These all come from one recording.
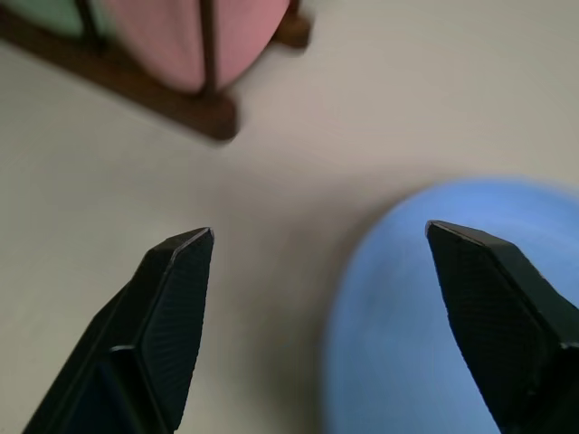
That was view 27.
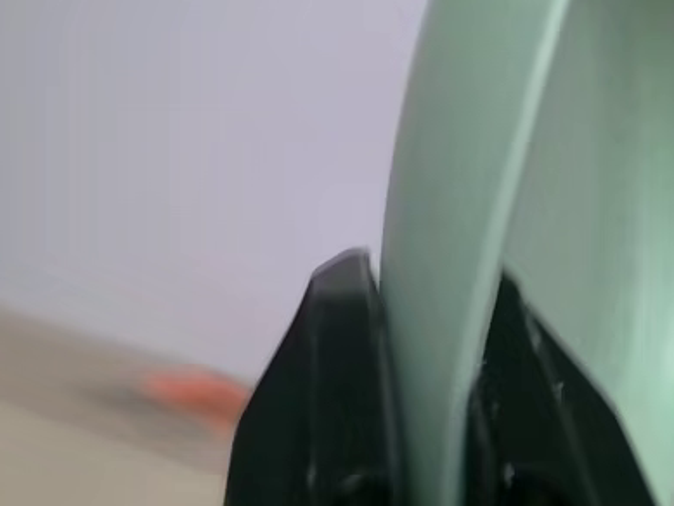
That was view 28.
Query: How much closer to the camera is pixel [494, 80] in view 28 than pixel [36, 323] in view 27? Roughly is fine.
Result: 79 mm
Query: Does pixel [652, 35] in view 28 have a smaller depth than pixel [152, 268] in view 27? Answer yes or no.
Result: no
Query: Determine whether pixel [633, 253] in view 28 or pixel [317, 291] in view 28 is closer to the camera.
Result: pixel [317, 291] in view 28
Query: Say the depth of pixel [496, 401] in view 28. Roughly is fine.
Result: roughly 62 mm
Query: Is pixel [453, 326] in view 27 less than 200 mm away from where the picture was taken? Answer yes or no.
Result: yes
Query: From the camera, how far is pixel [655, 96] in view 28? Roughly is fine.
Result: roughly 182 mm
